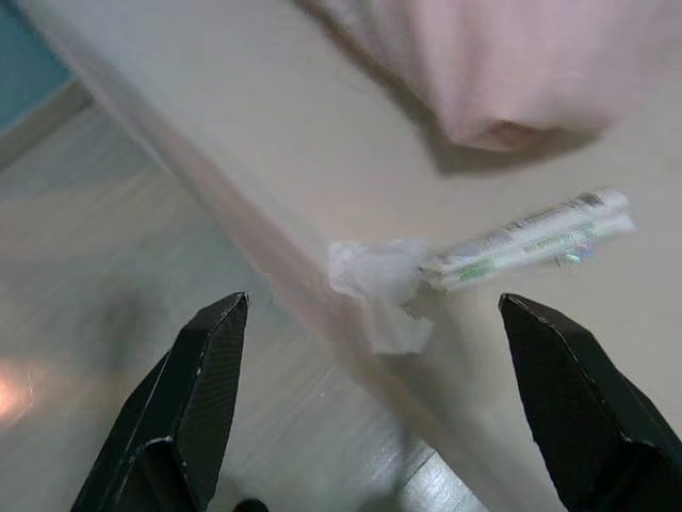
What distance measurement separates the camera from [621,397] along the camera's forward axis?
0.233 ft

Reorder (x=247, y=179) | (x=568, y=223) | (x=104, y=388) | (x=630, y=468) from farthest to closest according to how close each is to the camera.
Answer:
1. (x=104, y=388)
2. (x=247, y=179)
3. (x=568, y=223)
4. (x=630, y=468)

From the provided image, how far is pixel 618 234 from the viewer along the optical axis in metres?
0.263

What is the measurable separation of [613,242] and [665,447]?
23.3 cm

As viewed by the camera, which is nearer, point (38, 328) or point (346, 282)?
point (346, 282)

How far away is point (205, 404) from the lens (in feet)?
0.253

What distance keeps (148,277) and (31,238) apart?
30.9 centimetres

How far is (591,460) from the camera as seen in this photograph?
7.2 centimetres

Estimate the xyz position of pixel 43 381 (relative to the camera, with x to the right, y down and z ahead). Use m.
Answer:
(-0.574, 0.255, 0.835)

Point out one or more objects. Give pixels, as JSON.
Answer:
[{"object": "crumpled white tissue", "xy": [376, 280]}]

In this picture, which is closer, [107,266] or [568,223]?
[568,223]

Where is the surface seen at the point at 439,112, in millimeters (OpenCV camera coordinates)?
(53, -74, 236)

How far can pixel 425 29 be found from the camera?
0.760ft

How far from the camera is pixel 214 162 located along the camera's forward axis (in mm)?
374

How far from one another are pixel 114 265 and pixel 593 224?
876 mm

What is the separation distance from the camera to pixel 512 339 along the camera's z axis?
107 mm

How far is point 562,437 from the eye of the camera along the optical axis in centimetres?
8.2
